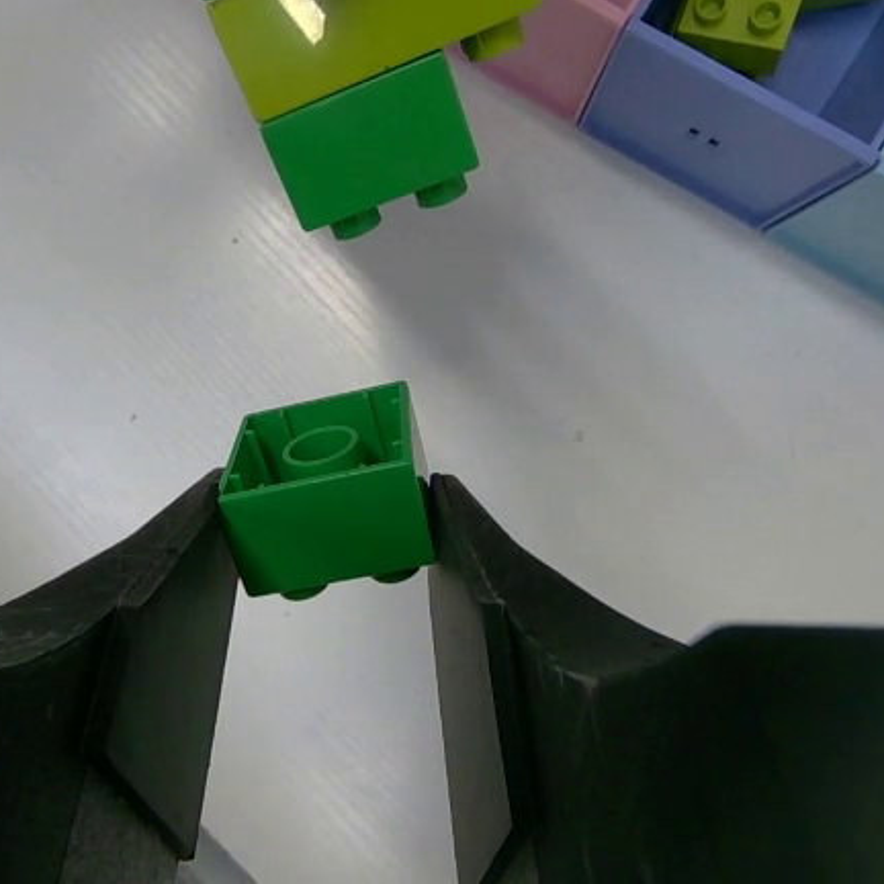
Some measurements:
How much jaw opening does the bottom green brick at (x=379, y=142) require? about 0.7 inches
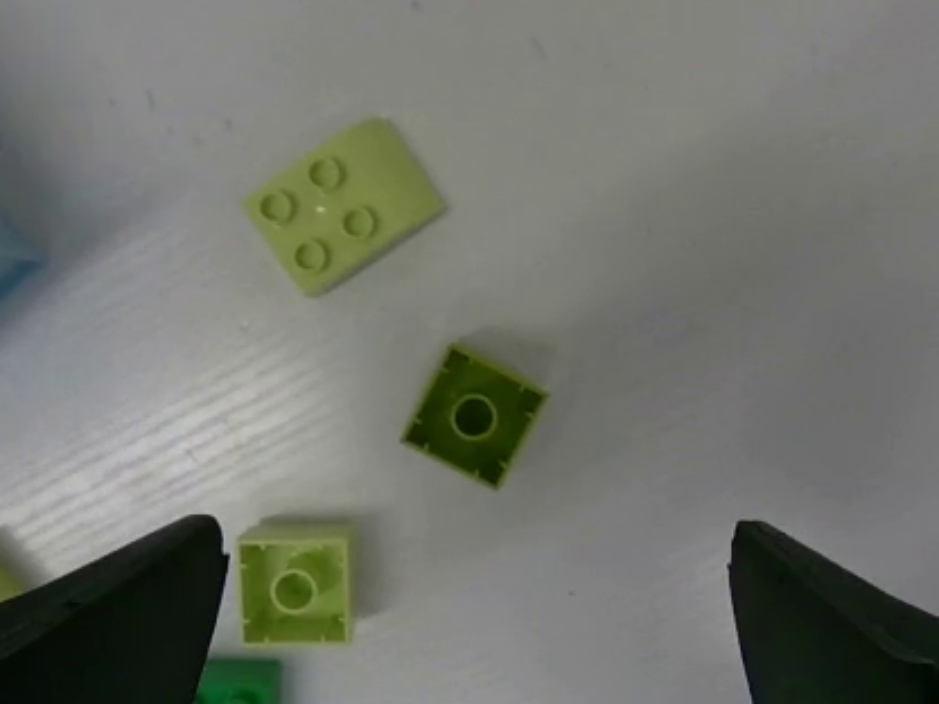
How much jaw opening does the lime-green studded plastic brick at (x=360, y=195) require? about 1.3 inches
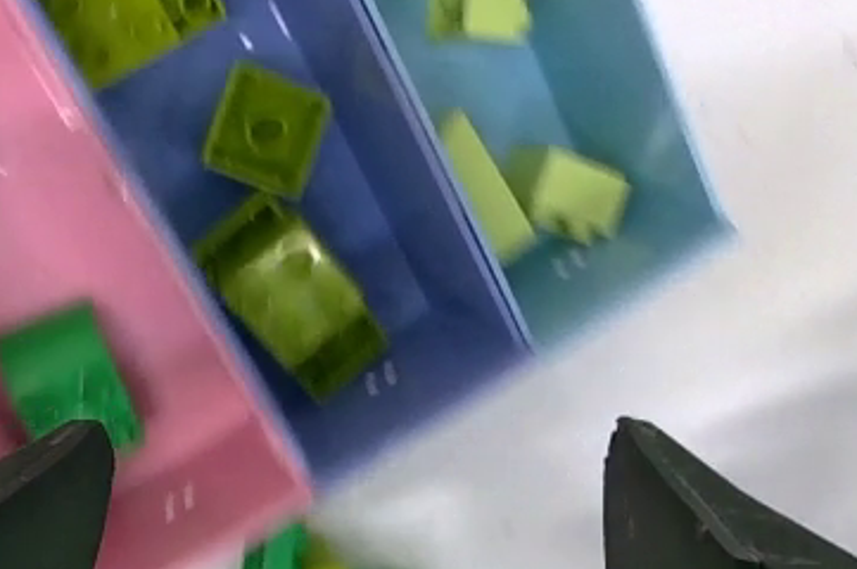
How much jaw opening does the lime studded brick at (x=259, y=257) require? about 1.3 inches
